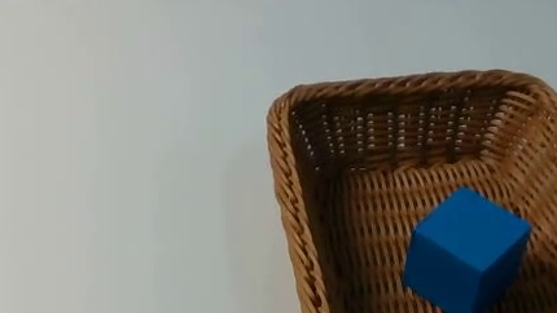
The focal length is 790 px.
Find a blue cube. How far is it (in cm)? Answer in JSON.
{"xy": [468, 246], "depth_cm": 44.9}
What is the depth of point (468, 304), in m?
0.462
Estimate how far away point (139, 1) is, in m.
0.737
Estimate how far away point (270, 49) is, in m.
0.688
